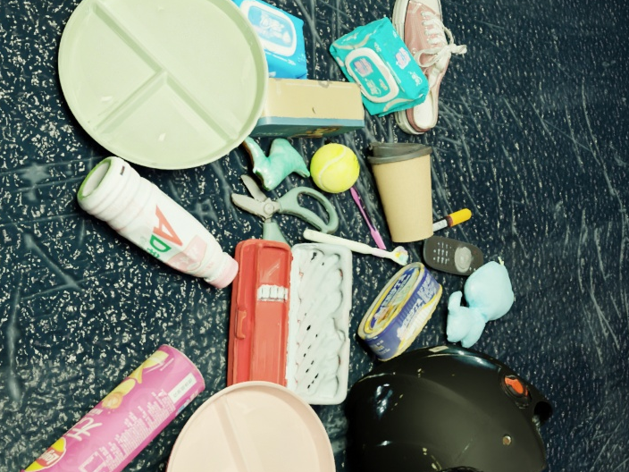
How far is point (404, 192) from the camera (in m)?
1.119
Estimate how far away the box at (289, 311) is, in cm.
101.4
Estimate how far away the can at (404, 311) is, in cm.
114.1
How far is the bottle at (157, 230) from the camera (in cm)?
92.4
